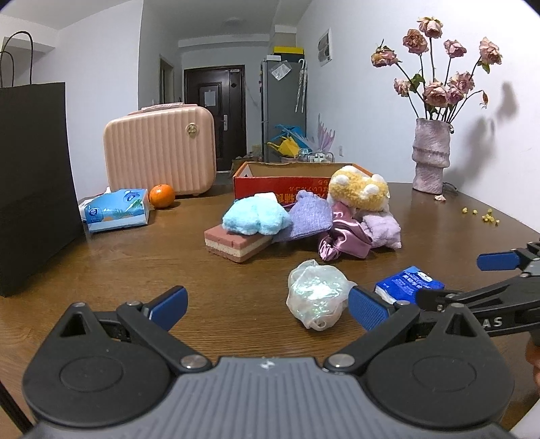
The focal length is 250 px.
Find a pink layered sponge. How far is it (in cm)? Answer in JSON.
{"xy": [236, 242], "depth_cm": 33.0}
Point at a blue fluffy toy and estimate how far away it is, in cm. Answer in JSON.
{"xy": [254, 218], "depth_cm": 33.7}
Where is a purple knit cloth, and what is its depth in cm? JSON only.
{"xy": [308, 220], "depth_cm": 35.6}
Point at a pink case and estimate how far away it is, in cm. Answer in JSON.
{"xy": [160, 150], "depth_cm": 57.8}
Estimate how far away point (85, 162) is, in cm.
240.4
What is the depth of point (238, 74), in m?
4.185
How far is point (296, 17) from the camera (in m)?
2.617
